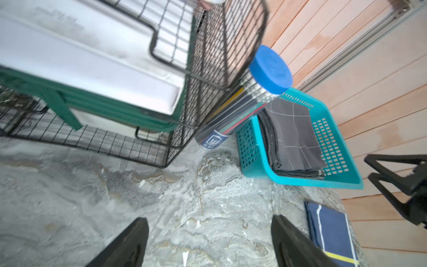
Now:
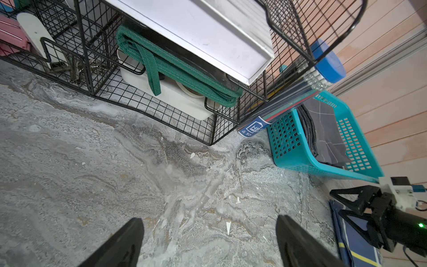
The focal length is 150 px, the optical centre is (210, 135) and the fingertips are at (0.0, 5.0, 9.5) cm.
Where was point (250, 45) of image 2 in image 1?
[149, 76]
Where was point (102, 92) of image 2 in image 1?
[20, 128]
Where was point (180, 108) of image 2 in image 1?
[122, 133]
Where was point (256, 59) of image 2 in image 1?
[167, 88]
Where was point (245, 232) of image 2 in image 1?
[205, 259]
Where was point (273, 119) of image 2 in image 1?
[231, 131]
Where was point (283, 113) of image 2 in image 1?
[239, 124]
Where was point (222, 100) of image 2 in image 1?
[157, 125]
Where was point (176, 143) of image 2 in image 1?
[122, 172]
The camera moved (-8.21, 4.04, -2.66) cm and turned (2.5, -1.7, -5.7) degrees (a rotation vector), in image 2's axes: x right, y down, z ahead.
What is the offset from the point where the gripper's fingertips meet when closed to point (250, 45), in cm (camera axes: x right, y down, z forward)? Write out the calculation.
In image 1: (149, 76)
Lens distortion: small
Corrected for the turn = (149, 76) rotated by (-2.5, 1.7, 5.7) degrees = (161, 79)
Shift in x = 161 - 250 = -89 px
Pixels from centre = 161 - 210 = -49 px
Depth = (focal length × move right - pixels from centre × move ahead) / shift = (150 × (-8.21) - (-49) × (-2.66)) / (-89) = (-1231.5 - 130.34) / (-89) = -1361.84 / (-89) = 15.3 cm
Right of the camera ≈ 4.1 cm
Down from the camera ≈ -8.6 cm
Offset = (right, down, depth) - fingertips = (4.1, -8.6, 15.3) - (0.0, 5.0, 9.5) = (4.1, -13.6, 5.8) cm
Between the fingers? no
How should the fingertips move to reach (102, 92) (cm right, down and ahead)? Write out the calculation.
In image 1: (20, 128)
Lens distortion: small
Corrected for the turn = (20, 128) rotated by (-2.5, 1.7, 5.7) degrees = (33, 117)
Shift in x = 33 - 102 = -69 px
Pixels from centre = 33 - 210 = -177 px
Depth = (focal length × move right - pixels from centre × move ahead) / shift = (150 × (-8.21) - (-177) × (-2.66)) / (-69) = (-1231.5 - 470.82) / (-69) = -1702.32 / (-69) = 24.7 cm
Right of the camera ≈ -17.9 cm
Down from the camera ≈ -6.7 cm
Offset = (right, down, depth) - fingertips = (-17.9, -6.7, 24.7) - (0.0, 5.0, 9.5) = (-17.9, -11.7, 15.2) cm
Between the fingers? no
